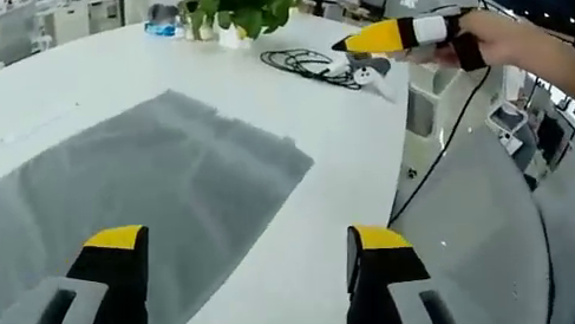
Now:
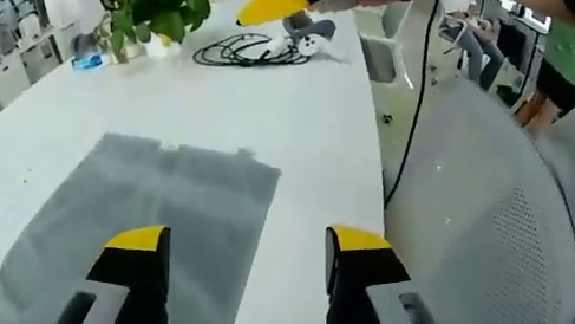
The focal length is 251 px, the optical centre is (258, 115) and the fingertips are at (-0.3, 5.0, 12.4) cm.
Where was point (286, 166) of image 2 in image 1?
[319, 161]
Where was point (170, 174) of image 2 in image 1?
[221, 136]
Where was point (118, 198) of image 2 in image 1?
[168, 139]
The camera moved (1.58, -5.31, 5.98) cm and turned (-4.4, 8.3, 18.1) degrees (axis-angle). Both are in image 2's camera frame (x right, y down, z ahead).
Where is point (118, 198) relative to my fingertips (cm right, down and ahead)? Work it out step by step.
Same point in image 1: (168, 139)
Lens distortion: too large to triangulate
Depth by eye ~ 29.9 cm
Right of the camera ~ -19.6 cm
Down from the camera ~ 11.5 cm
Offset = (right, down, depth) - fingertips = (-19.6, 11.5, 29.9) - (-0.3, 5.0, 12.4) = (-19.3, 6.5, 17.5) cm
Between the fingers? no
